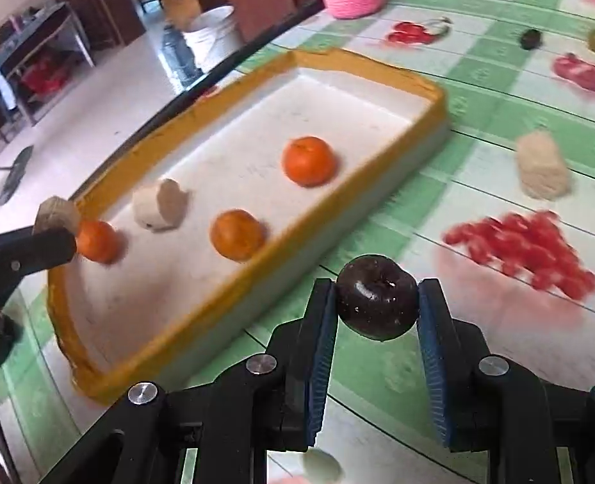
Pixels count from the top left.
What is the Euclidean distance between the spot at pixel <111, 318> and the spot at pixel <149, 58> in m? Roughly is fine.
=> 3.0 m
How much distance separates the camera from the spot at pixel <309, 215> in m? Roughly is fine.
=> 0.2 m
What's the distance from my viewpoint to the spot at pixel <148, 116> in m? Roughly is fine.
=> 2.1 m
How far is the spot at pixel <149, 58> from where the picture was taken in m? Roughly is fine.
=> 2.7 m
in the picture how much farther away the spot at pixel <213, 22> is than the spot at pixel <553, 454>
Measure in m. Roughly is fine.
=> 1.7 m
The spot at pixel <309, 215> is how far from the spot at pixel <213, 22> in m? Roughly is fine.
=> 2.0 m
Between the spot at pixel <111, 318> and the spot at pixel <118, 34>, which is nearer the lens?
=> the spot at pixel <111, 318>
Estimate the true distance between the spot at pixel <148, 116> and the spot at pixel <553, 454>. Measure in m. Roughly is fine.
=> 2.3 m
